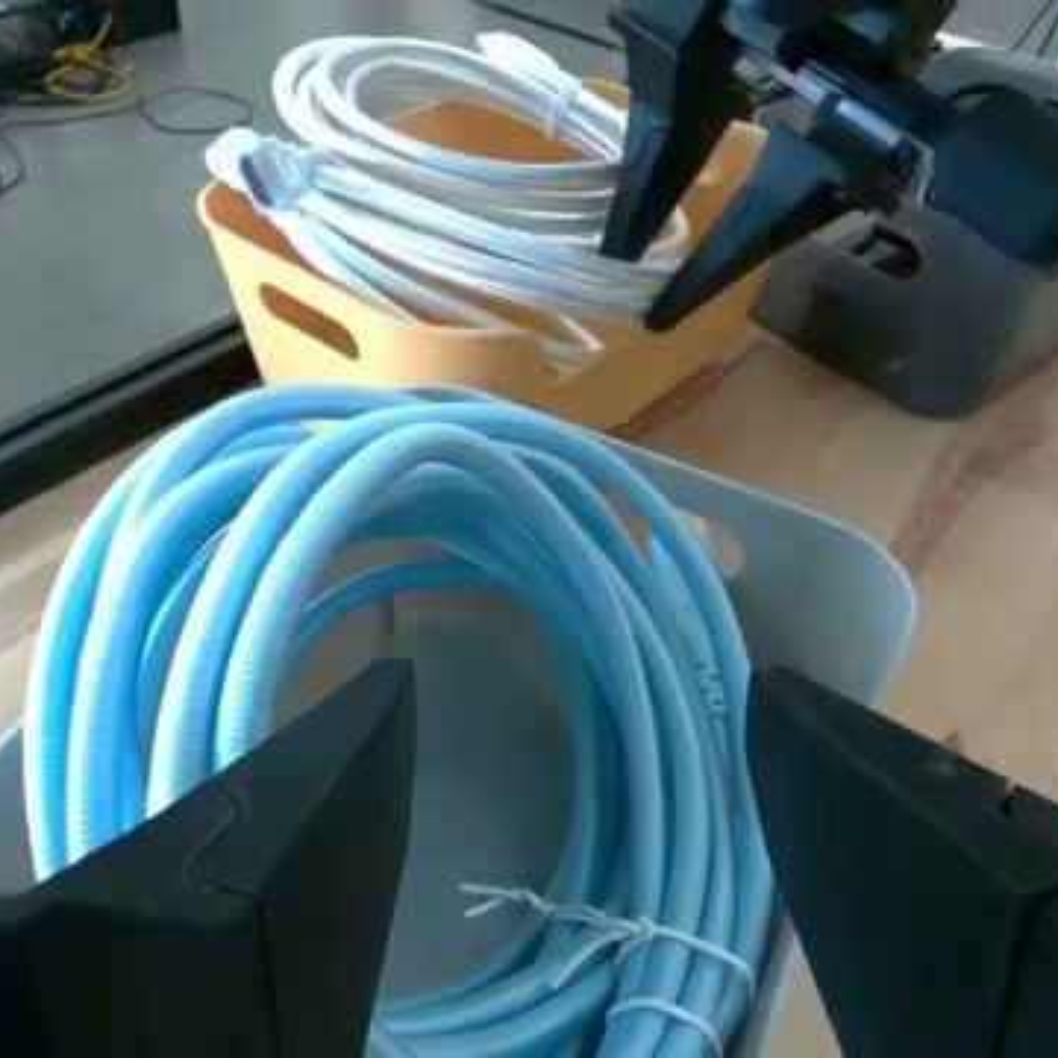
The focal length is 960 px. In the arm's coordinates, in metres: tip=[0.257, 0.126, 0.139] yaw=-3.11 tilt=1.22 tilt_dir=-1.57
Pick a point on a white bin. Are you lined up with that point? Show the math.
White bin: at (839, 574)
Spot straight below the gripper: (505, 1040)
Error right in the image ≈ 0.076 m
Error up in the image ≈ 0.093 m
Image right, in the arm's axes = (cos(yaw), sin(yaw)) = (cos(-3.11), sin(-3.11)) = (-1.000, -0.032)
Image up, in the arm's axes = (-sin(yaw), cos(yaw)) = (0.032, -1.000)
Move = error right × image right + error up × image up = 0.076 × (-1.000, -0.032) + 0.093 × (0.032, -1.000) = (-0.073, -0.095) m
New position = tip + move = (0.257, 0.126) + (-0.073, -0.095) = (0.184, 0.031) m
Distance to move = √((-0.073)² + (-0.095)²) = 0.120 m
Lined up (within 0.02 m)? 0.120 ≥ 0.02, so no
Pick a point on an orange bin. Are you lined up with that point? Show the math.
Orange bin: at (283, 280)
Spot straight below the gripper: (505, 1040)
Error right in the image ≈ -0.071 m
Error up in the image ≈ 0.197 m
Image right, in the arm's axes = (cos(yaw), sin(yaw)) = (cos(-3.11), sin(-3.11)) = (-1.000, -0.032)
Image up, in the arm's axes = (-sin(yaw), cos(yaw)) = (0.032, -1.000)
Move = error right × image right + error up × image up = -0.071 × (-1.000, -0.032) + 0.197 × (0.032, -1.000) = (0.077, -0.195) m
New position = tip + move = (0.257, 0.126) + (0.077, -0.195) = (0.334, -0.069) m
Distance to move = √(0.077² + (-0.195)²) = 0.210 m
Lined up (within 0.02 m)? 0.210 ≥ 0.02, so no
